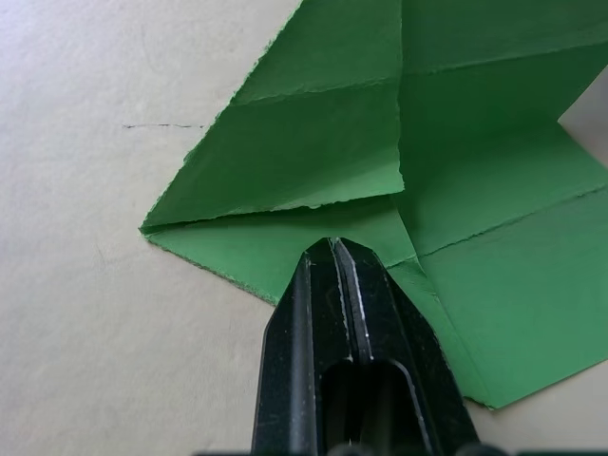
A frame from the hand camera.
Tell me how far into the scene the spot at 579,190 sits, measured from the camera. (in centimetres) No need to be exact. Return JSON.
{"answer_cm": 12}

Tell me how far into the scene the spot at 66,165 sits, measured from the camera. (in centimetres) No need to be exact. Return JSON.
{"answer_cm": 11}

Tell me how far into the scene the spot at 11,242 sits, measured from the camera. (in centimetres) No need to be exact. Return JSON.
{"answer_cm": 10}

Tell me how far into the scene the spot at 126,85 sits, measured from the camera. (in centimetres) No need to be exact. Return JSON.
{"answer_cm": 13}

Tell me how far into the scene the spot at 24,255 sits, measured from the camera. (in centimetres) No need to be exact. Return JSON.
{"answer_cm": 10}

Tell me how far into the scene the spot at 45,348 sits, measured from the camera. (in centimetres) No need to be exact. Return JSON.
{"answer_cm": 9}

